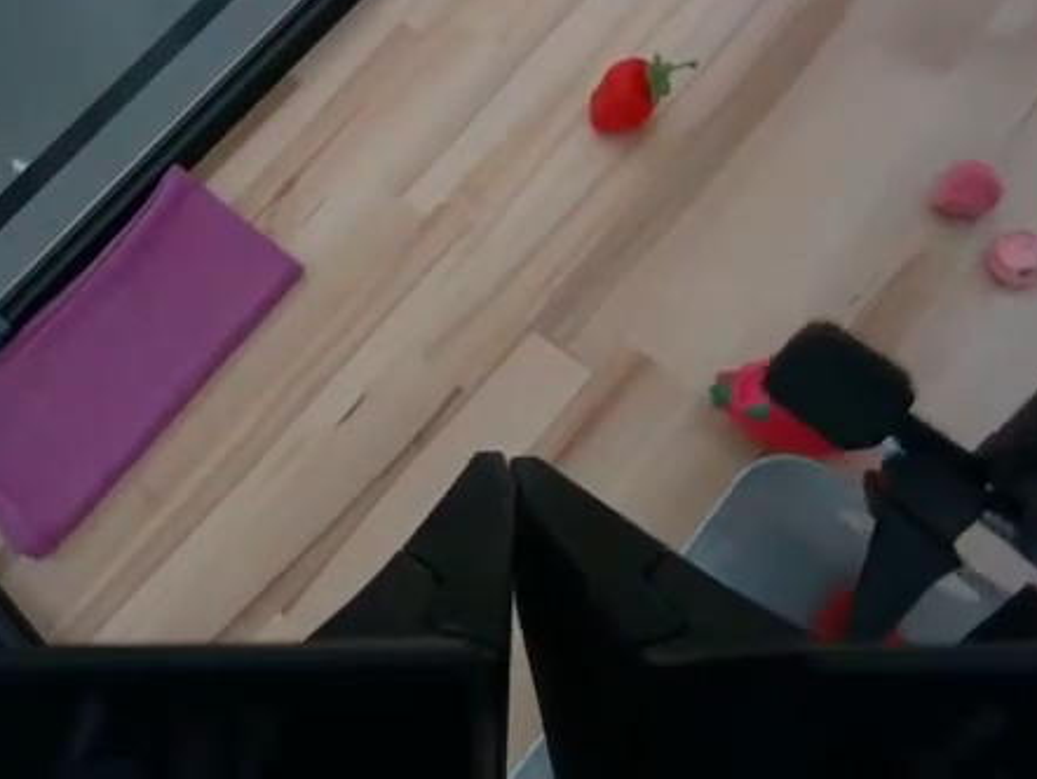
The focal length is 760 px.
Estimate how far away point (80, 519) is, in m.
0.430
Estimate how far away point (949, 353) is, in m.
0.388
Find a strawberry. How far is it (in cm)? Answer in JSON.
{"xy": [632, 87], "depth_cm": 43.2}
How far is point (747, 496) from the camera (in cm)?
33.0
